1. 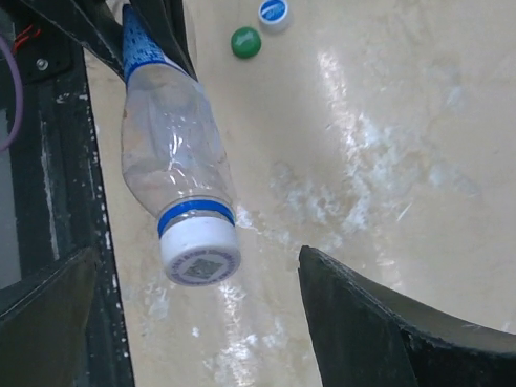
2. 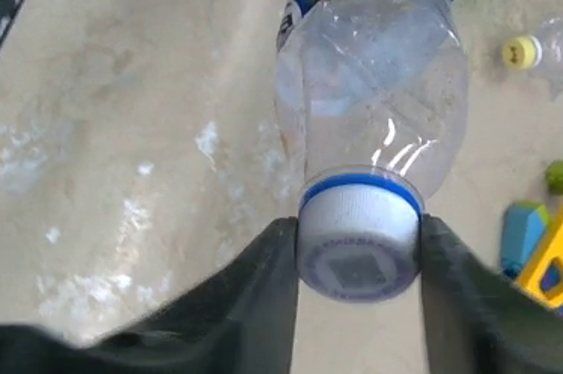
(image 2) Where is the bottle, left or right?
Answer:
right
